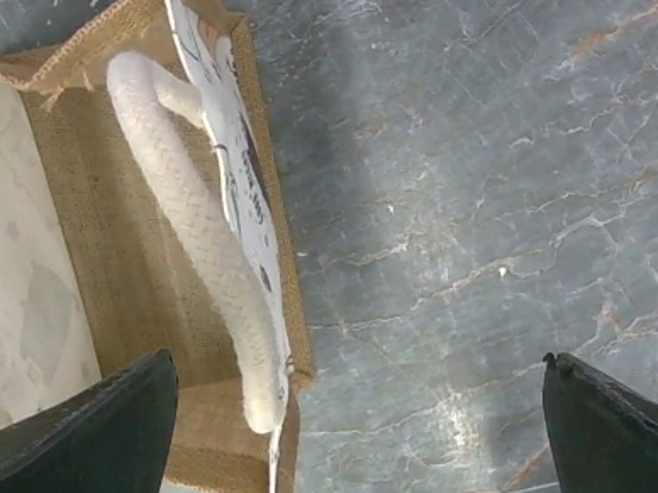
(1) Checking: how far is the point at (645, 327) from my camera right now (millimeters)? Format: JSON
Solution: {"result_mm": 410}
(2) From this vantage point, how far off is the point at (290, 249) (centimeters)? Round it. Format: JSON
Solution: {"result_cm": 40}
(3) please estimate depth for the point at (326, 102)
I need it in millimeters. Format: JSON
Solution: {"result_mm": 386}
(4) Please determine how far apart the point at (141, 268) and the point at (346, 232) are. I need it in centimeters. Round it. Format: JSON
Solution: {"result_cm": 12}
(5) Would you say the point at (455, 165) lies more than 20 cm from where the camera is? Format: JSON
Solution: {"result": true}
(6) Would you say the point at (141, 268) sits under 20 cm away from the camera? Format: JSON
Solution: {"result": false}
